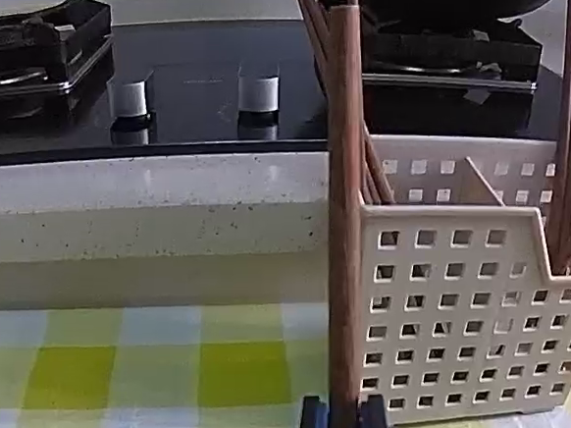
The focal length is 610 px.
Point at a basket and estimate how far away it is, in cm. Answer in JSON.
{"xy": [474, 328], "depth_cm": 30.8}
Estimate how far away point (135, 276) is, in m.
0.405
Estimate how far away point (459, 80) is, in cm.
56.7
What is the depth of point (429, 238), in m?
0.271
